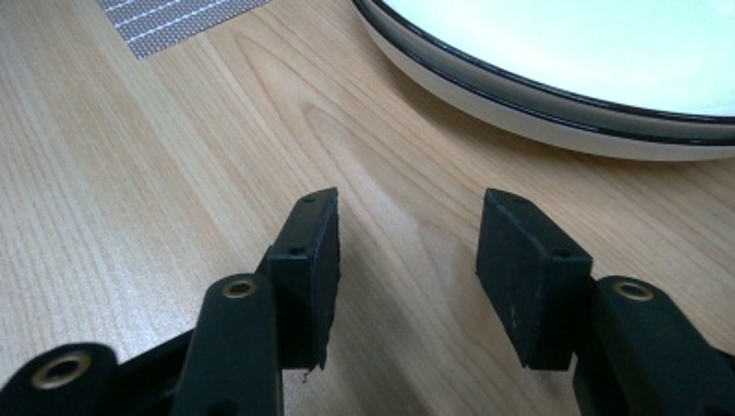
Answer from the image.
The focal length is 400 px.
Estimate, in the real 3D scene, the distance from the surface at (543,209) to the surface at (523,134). 2.6 centimetres
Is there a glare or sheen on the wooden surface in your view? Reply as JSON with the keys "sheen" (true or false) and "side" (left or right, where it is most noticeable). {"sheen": true, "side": "left"}
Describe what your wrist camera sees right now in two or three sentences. My two black gripper fingers are open above a light wood-grain surface, with nothing between them. At the top right is part of a round, pale dish with dark rims. A corner of a grey woven-looking piece with pale stripes shows at the top left.
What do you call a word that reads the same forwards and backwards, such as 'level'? It is called a palindrome.
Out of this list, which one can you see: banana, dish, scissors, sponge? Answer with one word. Dish
